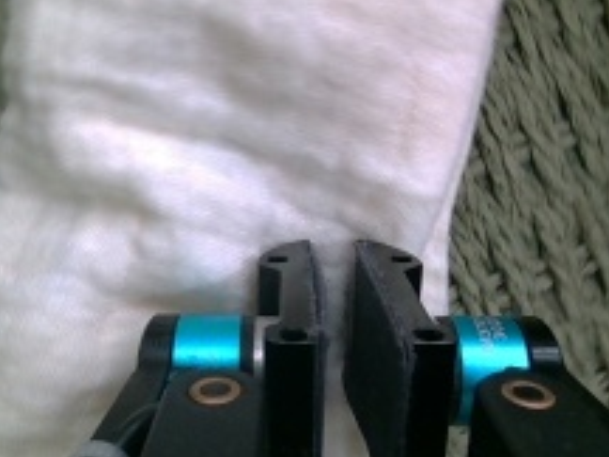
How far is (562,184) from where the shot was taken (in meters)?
0.125

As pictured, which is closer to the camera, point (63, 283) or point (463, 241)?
point (63, 283)

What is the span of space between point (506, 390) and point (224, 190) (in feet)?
0.185

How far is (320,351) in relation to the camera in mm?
79

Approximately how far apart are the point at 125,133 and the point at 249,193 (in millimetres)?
26

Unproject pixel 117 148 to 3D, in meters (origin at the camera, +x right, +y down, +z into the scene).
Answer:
(-0.033, -0.014, 0.107)

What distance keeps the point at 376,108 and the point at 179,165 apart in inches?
1.48

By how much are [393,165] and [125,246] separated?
4.8 cm

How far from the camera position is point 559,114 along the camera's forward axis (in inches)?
5.05

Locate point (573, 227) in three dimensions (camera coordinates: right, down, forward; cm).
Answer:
(5.4, 0.0, 12.7)

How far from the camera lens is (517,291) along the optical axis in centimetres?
12.2

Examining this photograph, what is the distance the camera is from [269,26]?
0.111 meters

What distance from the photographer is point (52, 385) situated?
0.293 ft

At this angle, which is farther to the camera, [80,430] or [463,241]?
[463,241]

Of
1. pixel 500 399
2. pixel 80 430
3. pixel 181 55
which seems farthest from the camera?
pixel 181 55

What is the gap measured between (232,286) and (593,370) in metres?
0.078

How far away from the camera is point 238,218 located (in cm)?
9.8

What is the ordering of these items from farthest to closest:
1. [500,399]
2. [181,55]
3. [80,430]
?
[181,55] > [80,430] > [500,399]

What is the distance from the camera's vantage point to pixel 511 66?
0.126m

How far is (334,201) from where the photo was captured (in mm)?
100

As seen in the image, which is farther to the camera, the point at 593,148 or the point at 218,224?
the point at 593,148

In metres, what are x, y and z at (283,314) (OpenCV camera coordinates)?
(-0.003, 0.011, 0.079)

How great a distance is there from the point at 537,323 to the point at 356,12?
0.214 ft
